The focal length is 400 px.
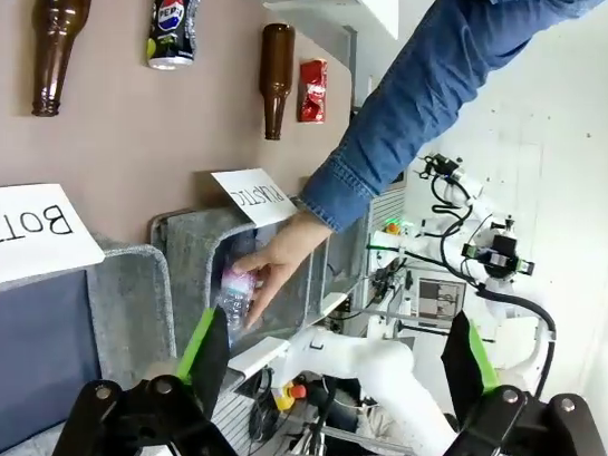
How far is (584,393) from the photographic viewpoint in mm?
2878

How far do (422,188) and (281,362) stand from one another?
8.586 ft

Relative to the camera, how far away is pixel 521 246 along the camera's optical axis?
316.2cm

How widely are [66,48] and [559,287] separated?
3765 millimetres

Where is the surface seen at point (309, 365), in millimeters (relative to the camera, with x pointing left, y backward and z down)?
(-13, -978, 345)

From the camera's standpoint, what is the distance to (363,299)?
211.7 cm

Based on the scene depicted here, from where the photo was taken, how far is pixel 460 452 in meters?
0.078

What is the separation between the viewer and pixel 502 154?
10.192 feet

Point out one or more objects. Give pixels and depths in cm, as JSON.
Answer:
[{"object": "blue can", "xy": [173, 20], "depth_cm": 39.0}]

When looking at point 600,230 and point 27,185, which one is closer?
point 27,185

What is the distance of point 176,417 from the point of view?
9.5 centimetres

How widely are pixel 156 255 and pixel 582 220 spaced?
356.4 cm

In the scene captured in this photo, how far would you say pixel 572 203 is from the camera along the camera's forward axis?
9.541 feet

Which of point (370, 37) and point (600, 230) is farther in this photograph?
point (370, 37)

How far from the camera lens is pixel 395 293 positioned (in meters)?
2.580

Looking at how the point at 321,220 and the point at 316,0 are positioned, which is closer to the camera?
the point at 321,220

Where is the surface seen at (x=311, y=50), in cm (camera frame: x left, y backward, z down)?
(-1.6, -80.3, -37.6)

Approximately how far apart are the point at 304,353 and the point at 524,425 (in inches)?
36.74
